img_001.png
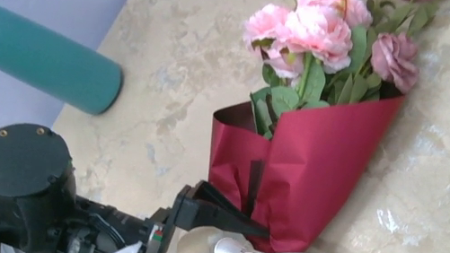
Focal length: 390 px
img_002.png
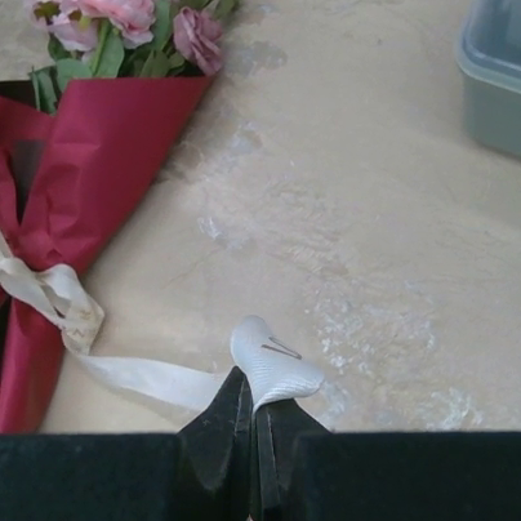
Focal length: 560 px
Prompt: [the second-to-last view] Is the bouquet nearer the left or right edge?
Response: right

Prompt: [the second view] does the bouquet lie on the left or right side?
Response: left

